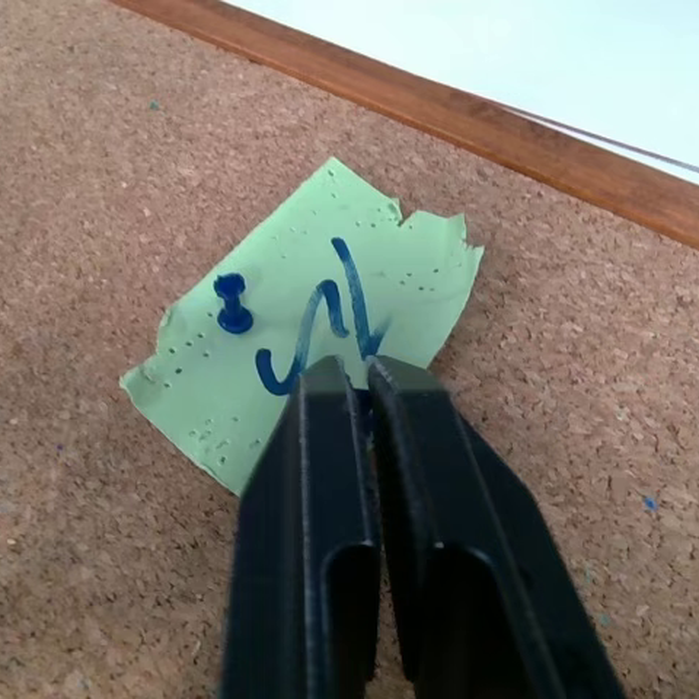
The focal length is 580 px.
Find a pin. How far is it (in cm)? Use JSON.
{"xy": [236, 321], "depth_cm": 12.1}
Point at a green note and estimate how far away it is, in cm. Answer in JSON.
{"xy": [201, 392], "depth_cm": 11.5}
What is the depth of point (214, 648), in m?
0.091
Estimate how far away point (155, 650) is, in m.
0.091
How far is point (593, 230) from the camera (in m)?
0.136
